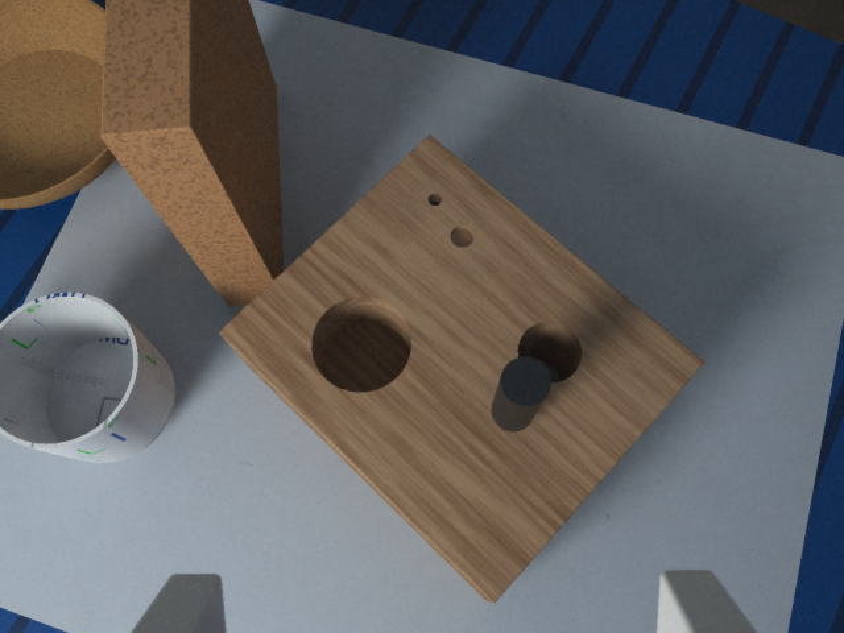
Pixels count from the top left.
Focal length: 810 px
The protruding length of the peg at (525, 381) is 6 cm.
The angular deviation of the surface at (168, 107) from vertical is 90°.
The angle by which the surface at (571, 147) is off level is 0°.
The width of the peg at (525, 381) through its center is 2 cm.
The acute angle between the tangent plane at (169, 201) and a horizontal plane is 90°.
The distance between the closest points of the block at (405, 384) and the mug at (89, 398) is 4 cm.
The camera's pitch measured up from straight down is 18°.
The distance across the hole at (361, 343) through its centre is 5 cm.
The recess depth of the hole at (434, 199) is 1 cm.
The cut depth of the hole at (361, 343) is 4 cm.
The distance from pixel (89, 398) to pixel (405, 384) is 19 cm.
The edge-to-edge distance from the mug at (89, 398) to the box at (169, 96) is 4 cm.
